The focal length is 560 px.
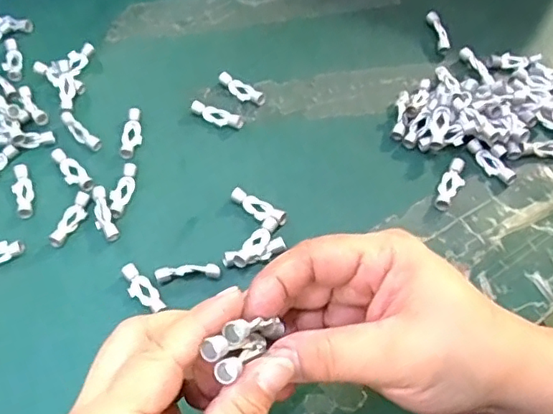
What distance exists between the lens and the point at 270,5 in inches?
17.60

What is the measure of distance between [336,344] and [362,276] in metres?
0.03

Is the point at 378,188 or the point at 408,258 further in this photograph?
the point at 378,188

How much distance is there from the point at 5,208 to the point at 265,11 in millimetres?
245

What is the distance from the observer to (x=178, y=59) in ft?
1.35

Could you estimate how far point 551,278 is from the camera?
13.00 inches

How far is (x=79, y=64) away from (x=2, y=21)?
3.23 inches

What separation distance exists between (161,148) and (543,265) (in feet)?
0.82

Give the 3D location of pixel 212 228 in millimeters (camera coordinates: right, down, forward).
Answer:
(-40, 14, 344)

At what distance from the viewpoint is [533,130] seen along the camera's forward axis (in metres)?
0.39

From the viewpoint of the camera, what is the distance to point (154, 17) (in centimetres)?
44.0

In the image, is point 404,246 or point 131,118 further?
point 131,118

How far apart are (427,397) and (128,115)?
27.0 cm

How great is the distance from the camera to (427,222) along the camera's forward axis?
1.145 feet

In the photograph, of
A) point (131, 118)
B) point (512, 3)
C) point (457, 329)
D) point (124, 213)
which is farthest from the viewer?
point (512, 3)

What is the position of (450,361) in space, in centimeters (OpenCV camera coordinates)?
(6.5, 5.8, 21.2)

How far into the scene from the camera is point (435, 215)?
1.149 feet

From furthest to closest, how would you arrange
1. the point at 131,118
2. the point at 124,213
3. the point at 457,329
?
the point at 131,118 > the point at 124,213 > the point at 457,329

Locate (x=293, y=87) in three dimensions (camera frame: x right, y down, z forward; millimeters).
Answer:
(12, -87, 405)

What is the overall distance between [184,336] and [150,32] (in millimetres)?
298

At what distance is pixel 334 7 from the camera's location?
1.459ft

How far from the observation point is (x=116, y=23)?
43.7cm

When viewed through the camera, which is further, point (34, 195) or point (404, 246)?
point (34, 195)
